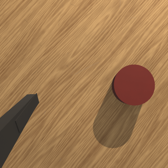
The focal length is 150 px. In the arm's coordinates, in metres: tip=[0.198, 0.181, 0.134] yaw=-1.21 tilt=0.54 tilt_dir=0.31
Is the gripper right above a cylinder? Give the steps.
Cylinder: at (133, 85)
Going straight down, the gripper lands at: (101, 96)
Offset right in the picture ≈ 0.039 m
Offset up in the picture ≈ 0.012 m
Picture right, in the arm's axes = (cos(yaw), sin(yaw)) = (cos(-1.21), sin(-1.21)) = (0.353, -0.936)
Picture up, in the arm's axes = (-sin(yaw), cos(yaw)) = (0.936, 0.353)
Move = offset right * picture right + offset up * picture up = 0.039 * (0.353, -0.936) + 0.012 * (0.936, 0.353) = (0.025, -0.032) m
New position = tip + move = (0.198, 0.181) + (0.025, -0.032) = (0.223, 0.149) m
Length of the move = sqrt(0.025^2 + (-0.032)^2) = 0.041 m
Lined up (within 0.02 m)? 0.041 >= 0.02, so no
